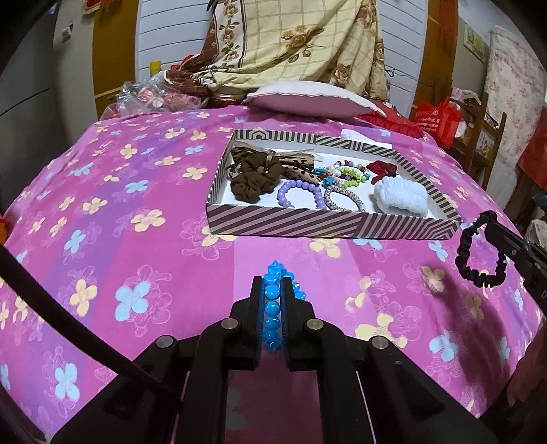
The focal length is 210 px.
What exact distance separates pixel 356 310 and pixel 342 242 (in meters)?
0.077

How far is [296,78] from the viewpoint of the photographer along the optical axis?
728 millimetres

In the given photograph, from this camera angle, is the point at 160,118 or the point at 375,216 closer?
the point at 375,216

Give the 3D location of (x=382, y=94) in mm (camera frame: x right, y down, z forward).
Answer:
(618, -768, 890)

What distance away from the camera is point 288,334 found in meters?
0.076

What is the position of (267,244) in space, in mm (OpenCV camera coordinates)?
(-6, 14, 203)

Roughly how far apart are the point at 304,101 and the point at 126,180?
1.583ft

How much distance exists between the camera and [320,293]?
0.551 ft

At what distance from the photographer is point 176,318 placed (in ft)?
0.456

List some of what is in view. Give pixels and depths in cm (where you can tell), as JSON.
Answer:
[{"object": "shallow striped cardboard tray", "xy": [291, 224], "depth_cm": 19.8}, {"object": "black ruffled hair tie", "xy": [479, 263]}]

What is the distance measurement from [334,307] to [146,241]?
0.192 meters

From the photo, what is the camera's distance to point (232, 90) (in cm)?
73.2

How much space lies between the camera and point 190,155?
1.106 ft

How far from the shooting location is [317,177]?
27.3 centimetres

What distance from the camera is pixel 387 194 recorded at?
0.235m

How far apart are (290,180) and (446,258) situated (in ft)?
0.808

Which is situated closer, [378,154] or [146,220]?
[146,220]

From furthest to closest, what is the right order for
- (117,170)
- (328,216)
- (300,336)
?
1. (117,170)
2. (328,216)
3. (300,336)
